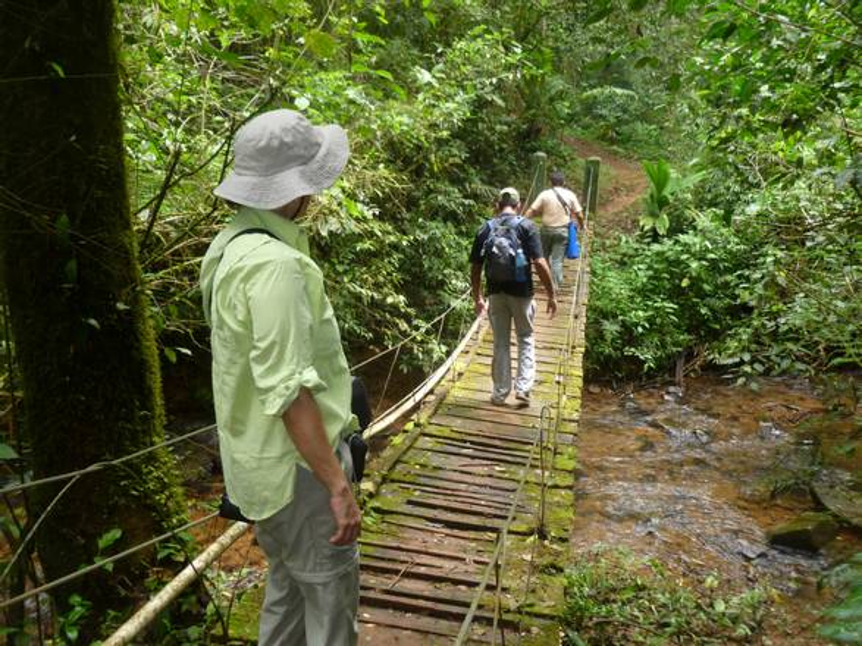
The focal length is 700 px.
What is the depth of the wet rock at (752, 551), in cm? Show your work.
Opposite edges: (737, 543), (766, 554)
True size ≈ 23.6 cm
Size in the image = √((766 − 737)² + (554 − 543)²) = 31 px
Depth = focal length × true size ÷ size in the image = 700 × 23.6 ÷ 31 = 532.9 cm
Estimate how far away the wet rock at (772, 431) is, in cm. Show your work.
Opposite edges: (758, 432), (786, 435)
True size ≈ 31.2 cm
Size in the image = √((786 − 758)² + (435 − 432)²) = 28 px
Depth = focal length × true size ÷ size in the image = 700 × 31.2 ÷ 28 = 780.0 cm
